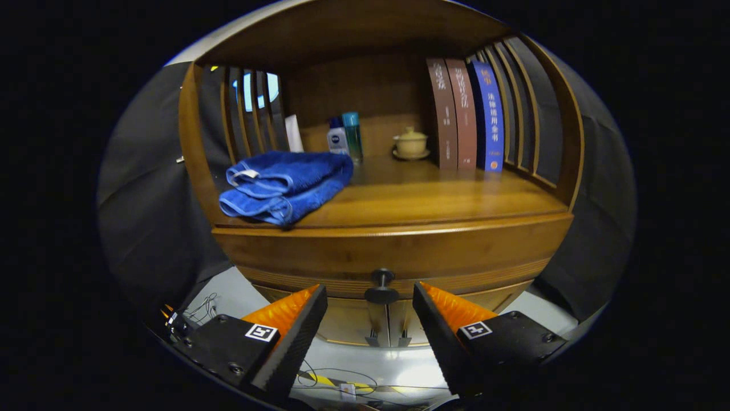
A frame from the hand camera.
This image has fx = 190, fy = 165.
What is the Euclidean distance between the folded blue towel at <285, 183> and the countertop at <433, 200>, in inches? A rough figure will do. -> Around 7in
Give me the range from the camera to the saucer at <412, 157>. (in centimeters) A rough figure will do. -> Around 38cm
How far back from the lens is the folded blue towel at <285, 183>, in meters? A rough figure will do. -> Around 0.21m
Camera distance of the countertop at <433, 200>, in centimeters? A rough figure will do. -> Around 21cm
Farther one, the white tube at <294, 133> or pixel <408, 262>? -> The white tube at <294, 133>
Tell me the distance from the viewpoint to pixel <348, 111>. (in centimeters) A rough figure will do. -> Around 42cm
